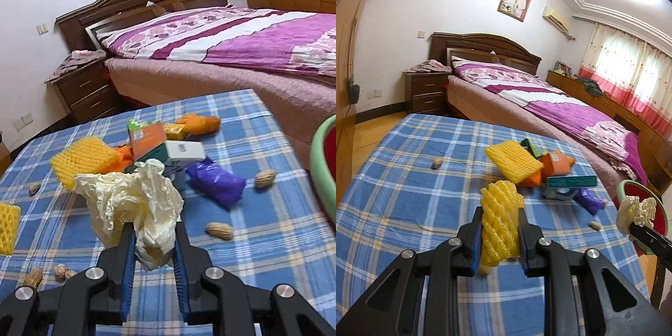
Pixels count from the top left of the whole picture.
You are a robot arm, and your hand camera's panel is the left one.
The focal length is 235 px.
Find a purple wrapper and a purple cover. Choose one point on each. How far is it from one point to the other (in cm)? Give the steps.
Purple wrapper: pixel (214, 181), depth ≈ 24.7 cm
Purple cover: pixel (284, 50), depth ≈ 64.6 cm
Gap in the image plane ≈ 58.5 cm
Depth gap = 64.6 - 24.7 = 39.9 cm
Distance = √(gap in the image plane² + depth gap²) = √(58.5² + 39.9²) = 70.8 cm
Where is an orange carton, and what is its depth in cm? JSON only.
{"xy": [149, 139], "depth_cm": 29.1}
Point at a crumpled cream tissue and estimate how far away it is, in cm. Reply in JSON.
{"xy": [136, 198], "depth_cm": 11.3}
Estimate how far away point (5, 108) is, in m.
1.685
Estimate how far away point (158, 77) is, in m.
1.185
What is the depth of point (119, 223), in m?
0.115
